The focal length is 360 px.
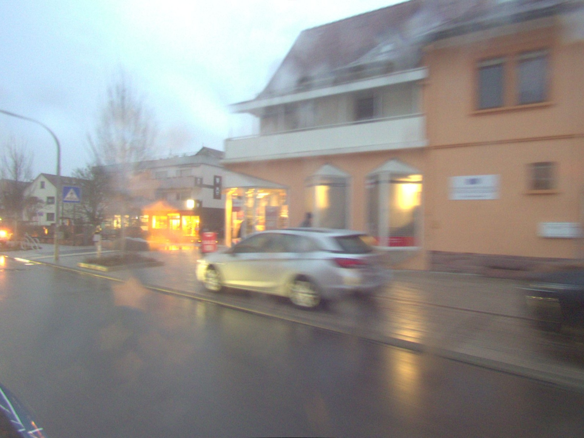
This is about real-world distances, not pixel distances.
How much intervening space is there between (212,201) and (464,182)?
128 ft

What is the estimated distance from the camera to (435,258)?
11.3 metres

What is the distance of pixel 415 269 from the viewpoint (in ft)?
37.7

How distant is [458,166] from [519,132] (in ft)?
5.77

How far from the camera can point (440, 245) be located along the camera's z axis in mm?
11224

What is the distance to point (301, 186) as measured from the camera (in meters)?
13.7

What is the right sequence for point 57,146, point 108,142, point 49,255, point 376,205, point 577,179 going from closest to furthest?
point 577,179 < point 376,205 < point 108,142 < point 57,146 < point 49,255

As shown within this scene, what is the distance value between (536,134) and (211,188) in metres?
40.5

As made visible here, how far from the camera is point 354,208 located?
41.6 ft

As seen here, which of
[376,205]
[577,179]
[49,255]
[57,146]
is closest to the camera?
[577,179]

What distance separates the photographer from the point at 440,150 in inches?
444

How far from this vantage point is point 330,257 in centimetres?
631

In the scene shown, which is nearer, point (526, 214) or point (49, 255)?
point (526, 214)

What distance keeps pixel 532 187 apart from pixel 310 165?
23.1 ft

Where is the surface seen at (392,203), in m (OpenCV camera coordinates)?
(3.11, -0.48, 11.27)

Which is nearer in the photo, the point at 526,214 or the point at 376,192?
the point at 526,214

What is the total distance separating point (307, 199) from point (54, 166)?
1140cm

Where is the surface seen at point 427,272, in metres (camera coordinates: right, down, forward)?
(4.19, 1.59, 11.24)

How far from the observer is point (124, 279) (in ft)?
33.8

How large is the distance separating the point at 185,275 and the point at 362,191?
638cm

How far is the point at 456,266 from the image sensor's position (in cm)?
1097

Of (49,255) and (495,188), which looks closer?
(495,188)

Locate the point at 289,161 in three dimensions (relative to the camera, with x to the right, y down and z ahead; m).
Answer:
(-0.10, -2.18, 14.07)
